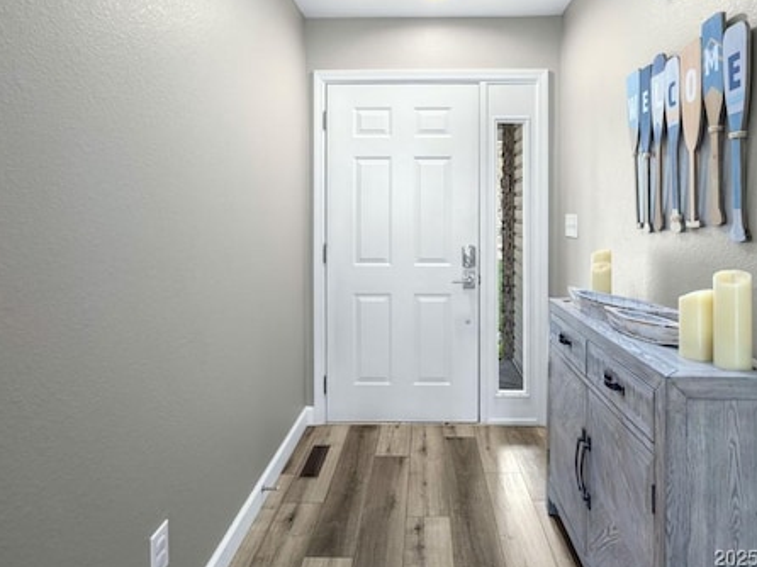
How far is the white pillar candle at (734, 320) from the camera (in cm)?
122.4
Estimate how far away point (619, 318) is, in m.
1.605
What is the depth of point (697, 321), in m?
1.302
